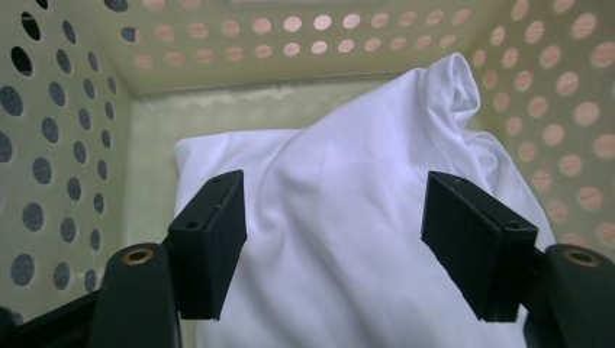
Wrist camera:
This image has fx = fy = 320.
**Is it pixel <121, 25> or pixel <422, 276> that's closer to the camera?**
pixel <422, 276>

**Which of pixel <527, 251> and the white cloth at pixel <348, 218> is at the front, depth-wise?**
pixel <527, 251>

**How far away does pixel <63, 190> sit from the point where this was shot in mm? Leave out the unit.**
105

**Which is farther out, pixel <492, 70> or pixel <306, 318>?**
pixel <492, 70>

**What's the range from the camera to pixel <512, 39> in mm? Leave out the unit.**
153

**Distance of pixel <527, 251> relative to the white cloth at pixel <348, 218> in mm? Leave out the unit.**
67

